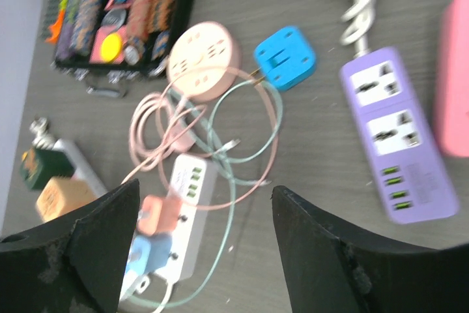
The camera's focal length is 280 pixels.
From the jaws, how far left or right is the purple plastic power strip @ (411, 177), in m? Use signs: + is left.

-0.175

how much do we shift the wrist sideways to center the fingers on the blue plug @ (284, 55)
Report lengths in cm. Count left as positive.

-8.8

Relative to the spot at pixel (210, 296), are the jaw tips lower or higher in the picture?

higher

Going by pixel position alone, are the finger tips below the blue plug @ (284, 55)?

yes

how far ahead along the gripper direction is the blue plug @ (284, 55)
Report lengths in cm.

21.6

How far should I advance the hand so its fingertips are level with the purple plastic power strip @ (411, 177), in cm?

5.7

